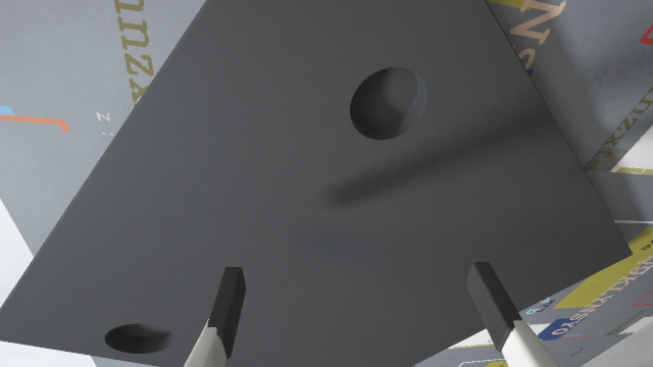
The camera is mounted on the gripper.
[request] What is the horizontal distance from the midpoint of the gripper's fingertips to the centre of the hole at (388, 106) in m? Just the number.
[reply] 0.042
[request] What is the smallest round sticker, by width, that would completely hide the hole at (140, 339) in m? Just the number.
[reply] 0.028
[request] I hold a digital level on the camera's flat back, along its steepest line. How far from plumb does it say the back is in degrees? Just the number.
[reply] 49
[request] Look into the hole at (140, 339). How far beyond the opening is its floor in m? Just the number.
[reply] 0.008
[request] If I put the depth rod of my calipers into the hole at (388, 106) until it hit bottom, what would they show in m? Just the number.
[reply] 0.007
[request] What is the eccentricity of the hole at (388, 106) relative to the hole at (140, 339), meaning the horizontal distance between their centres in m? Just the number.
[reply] 0.146
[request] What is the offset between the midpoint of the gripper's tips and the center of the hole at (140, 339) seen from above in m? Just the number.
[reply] 0.111
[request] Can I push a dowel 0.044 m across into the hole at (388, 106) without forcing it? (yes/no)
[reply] No.
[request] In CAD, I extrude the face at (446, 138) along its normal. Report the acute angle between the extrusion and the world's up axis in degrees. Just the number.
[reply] 0
